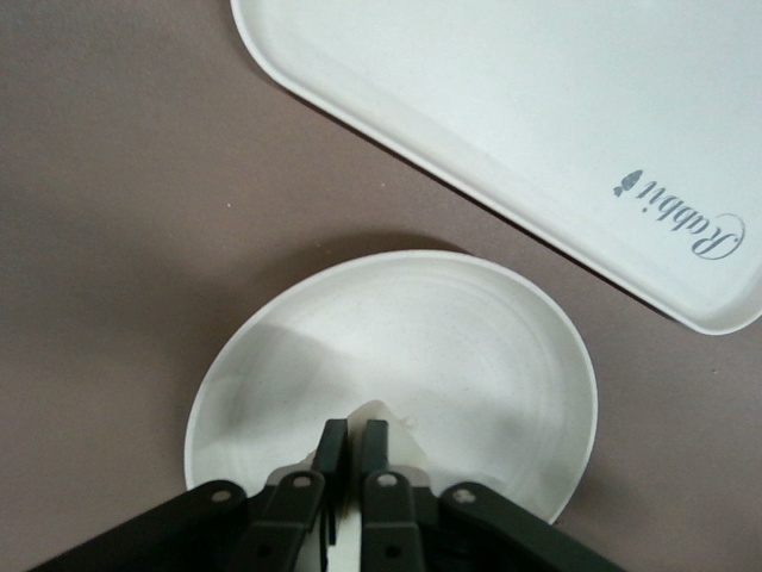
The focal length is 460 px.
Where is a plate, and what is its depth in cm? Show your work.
Location: (448, 339)
Endpoints: (214, 361), (596, 394)
Span in the image = √((596 − 214)² + (394 − 361)²) = 383 px
Actual span ≈ 16.3 cm
Depth = focal length × actual span ÷ span in the image = 460 × 16.3 ÷ 383 = 19.6 cm
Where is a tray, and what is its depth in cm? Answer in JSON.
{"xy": [599, 122], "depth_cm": 20.6}
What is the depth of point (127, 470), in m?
0.21
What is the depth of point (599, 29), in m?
0.19
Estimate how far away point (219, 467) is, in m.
0.19
